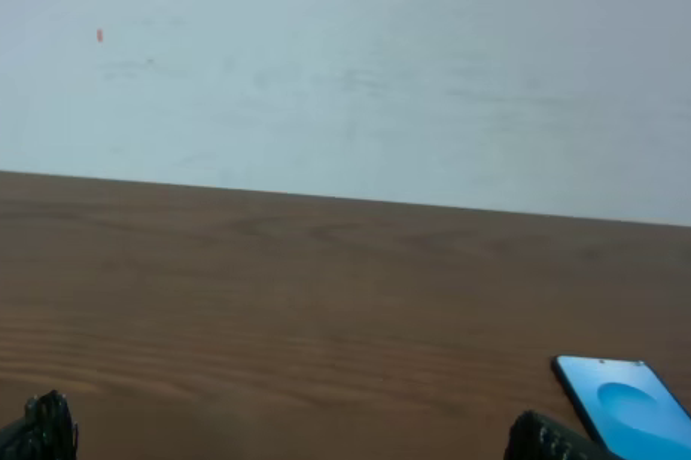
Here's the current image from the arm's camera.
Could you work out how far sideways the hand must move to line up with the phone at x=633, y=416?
Roughly 23.2 centimeters right for the phone at x=633, y=416.

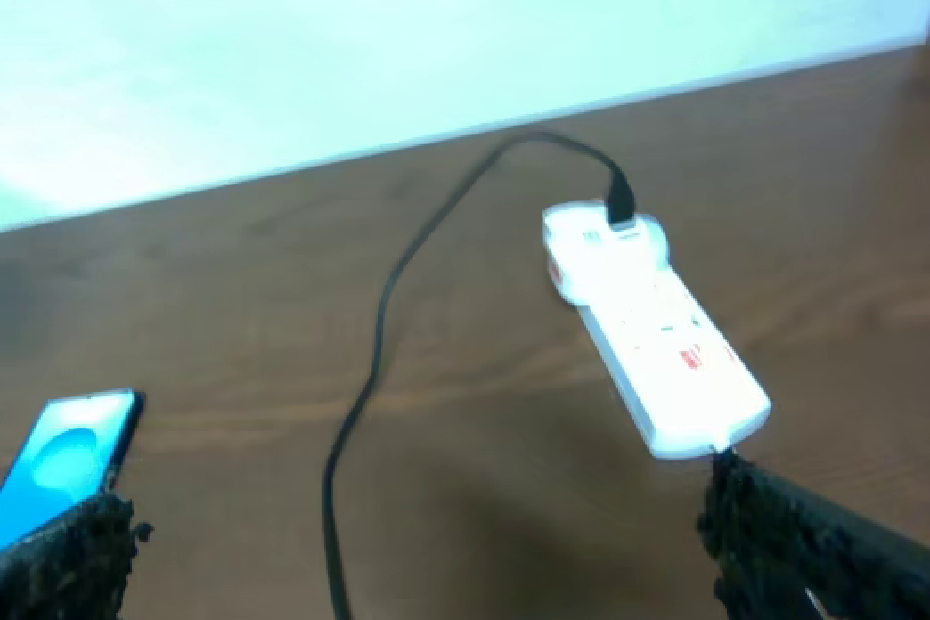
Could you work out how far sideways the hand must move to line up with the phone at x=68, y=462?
Roughly 20.5 centimeters left for the phone at x=68, y=462.

